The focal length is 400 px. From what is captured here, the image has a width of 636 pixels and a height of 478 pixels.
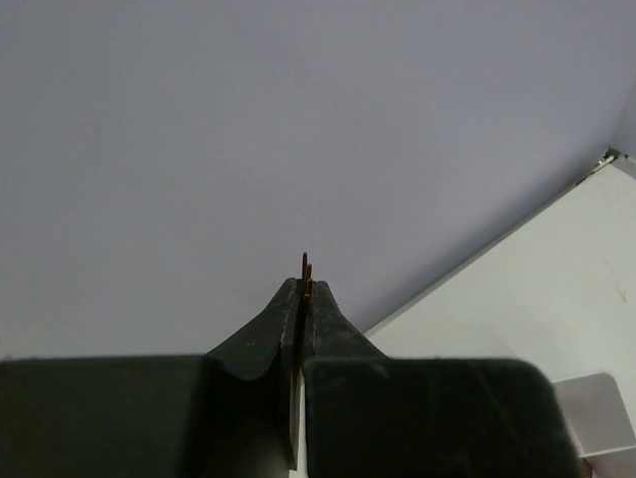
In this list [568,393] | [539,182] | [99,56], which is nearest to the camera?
[99,56]

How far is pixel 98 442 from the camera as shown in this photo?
0.030 m

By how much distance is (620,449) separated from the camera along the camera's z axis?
263 mm

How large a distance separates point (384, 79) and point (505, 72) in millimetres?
128

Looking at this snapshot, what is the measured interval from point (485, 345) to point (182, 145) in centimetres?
37.1

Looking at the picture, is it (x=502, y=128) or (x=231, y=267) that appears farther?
(x=502, y=128)

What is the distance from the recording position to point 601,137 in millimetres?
502

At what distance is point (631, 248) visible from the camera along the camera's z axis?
439mm

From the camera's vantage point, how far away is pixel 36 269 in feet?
0.792

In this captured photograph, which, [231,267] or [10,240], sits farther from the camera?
[231,267]

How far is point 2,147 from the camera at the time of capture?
0.192 m

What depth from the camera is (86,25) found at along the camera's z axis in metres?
0.177

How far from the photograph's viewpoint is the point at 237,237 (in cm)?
30.5

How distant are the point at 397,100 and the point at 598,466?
34.9cm

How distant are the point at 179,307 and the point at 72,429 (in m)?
0.313

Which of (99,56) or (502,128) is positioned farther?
(502,128)

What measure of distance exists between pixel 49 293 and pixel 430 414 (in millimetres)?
293

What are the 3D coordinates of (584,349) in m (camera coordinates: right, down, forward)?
(0.275, 0.114, 0.400)

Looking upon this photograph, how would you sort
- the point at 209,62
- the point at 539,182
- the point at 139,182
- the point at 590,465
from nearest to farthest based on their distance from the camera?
the point at 209,62 → the point at 139,182 → the point at 590,465 → the point at 539,182

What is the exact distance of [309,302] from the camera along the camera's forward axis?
0.118 m

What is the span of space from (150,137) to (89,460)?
22.1 cm

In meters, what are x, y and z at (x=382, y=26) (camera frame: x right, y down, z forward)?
(0.040, -0.132, 0.247)

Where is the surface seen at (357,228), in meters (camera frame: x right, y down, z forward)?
(0.037, -0.010, 0.372)
